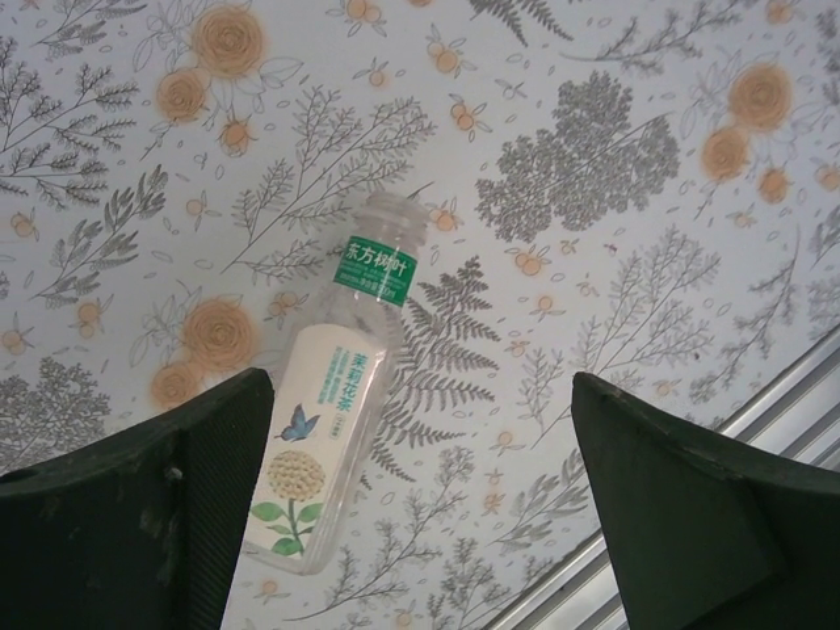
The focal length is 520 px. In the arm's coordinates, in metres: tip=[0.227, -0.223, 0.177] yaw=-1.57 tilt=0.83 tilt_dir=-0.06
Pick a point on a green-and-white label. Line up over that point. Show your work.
Green-and-white label: at (374, 269)
Going straight down, the gripper lands at: (405, 337)
Offset right in the image ~ -0.016 m
Offset up in the image ~ 0.038 m
Image right, in the arm's axes = (cos(yaw), sin(yaw)) = (cos(-1.57), sin(-1.57)) = (0.001, -1.000)
Image up, in the arm's axes = (-sin(yaw), cos(yaw)) = (1.000, 0.001)
Move = offset right * image right + offset up * image up = -0.016 * (0.001, -1.000) + 0.038 * (1.000, 0.001) = (0.038, 0.016) m
Goal = tip + move = (0.227, -0.223) + (0.038, 0.016) = (0.265, -0.207) m
Distance to move = sqrt(0.038**2 + 0.016**2) = 0.041 m
Lined up already (within 0.02 m)? 0.041 >= 0.02, so no
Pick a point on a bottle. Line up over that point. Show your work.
Bottle: at (331, 390)
Going straight down, the gripper lands at: (405, 337)
Offset right in the image ~ -0.038 m
Offset up in the image ~ -0.023 m
Image right, in the arm's axes = (cos(yaw), sin(yaw)) = (cos(-1.57), sin(-1.57)) = (0.001, -1.000)
Image up, in the arm's axes = (-sin(yaw), cos(yaw)) = (1.000, 0.001)
Move = offset right * image right + offset up * image up = -0.038 * (0.001, -1.000) + (-0.023) * (1.000, 0.001) = (-0.023, 0.038) m
Goal = tip + move = (0.227, -0.223) + (-0.023, 0.038) = (0.204, -0.185) m
Distance to move = sqrt((-0.023)**2 + 0.038**2) = 0.044 m
Lined up already (within 0.02 m)? 0.044 >= 0.02, so no
